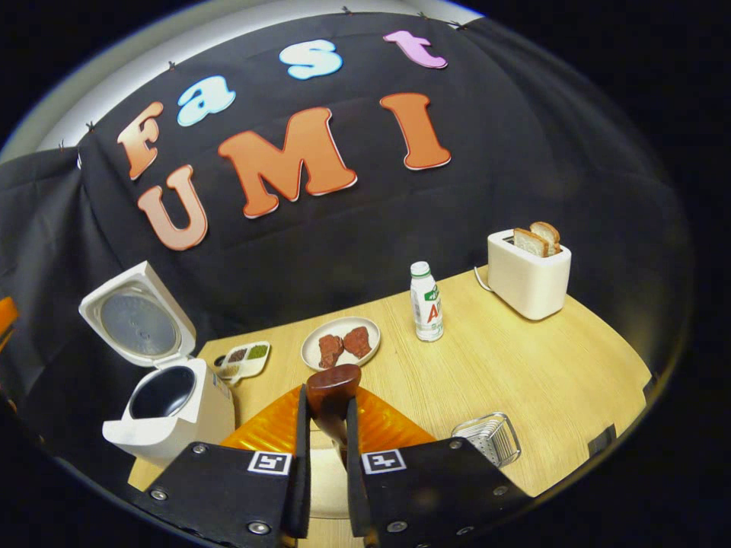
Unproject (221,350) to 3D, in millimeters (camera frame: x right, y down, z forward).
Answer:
(-500, 313, 724)

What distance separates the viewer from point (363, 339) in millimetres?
583

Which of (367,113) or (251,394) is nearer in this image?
(251,394)

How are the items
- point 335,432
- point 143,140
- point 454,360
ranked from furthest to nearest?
point 143,140
point 454,360
point 335,432

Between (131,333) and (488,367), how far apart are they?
0.754 m

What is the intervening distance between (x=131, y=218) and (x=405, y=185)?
1.078m

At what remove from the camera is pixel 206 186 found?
2.110 ft

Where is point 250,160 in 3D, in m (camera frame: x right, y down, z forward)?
(-0.343, -0.412, 0.630)

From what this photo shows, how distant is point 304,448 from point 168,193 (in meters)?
0.968

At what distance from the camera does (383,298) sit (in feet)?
2.632

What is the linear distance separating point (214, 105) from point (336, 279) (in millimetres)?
846

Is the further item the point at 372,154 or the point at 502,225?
the point at 502,225

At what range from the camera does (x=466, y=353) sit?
1.502 ft

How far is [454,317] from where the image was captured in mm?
589

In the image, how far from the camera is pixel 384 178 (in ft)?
2.316

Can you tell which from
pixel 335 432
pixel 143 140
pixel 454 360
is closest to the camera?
pixel 335 432

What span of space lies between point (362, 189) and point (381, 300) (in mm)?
402

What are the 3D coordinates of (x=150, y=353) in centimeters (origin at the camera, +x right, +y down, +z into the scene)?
(-49.1, 21.4, 37.7)

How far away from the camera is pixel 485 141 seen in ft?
2.205

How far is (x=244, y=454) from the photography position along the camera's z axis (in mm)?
55

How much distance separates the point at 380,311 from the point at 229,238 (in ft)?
1.865

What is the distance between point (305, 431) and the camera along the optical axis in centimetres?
8.4

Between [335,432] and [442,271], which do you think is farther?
[442,271]
